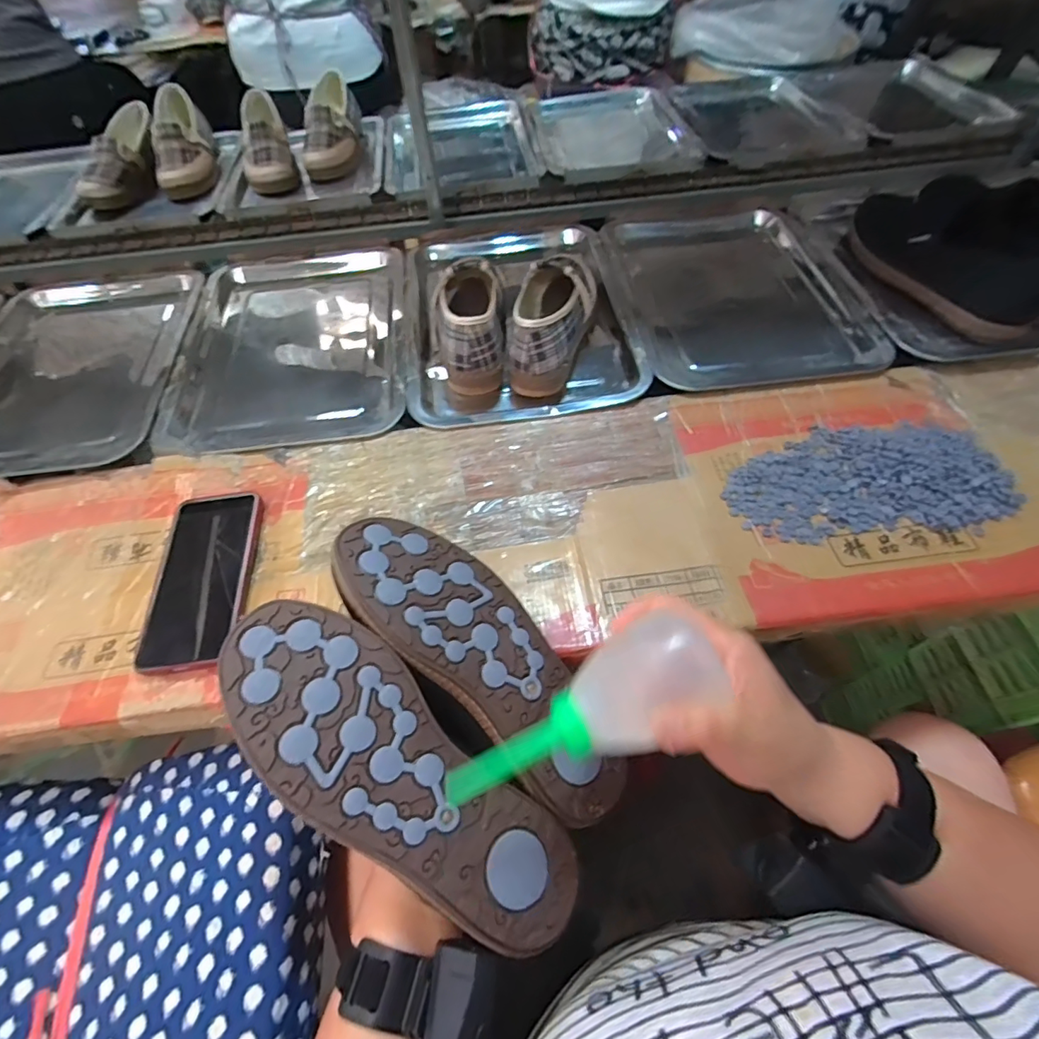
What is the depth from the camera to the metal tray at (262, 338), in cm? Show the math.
Edges: (161, 399), (405, 399)
Physical size across the line of sight ≈ 29.9 cm
Apparent size = 405 - 161 = 244 px
Focal length ≈ 510 px
Distance = focal length × physical size / apparent size = 510 × 29.9 / 244 = 62.5 cm
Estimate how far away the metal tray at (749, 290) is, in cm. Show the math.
Edges: (603, 230), (893, 360)
Physical size across the line of sight ≈ 40.5 cm
Apparent size = √((893 - 603)² + (360 - 230)²) = 318 px
Distance = focal length × physical size / apparent size = 510 × 40.5 / 318 = 65.0 cm
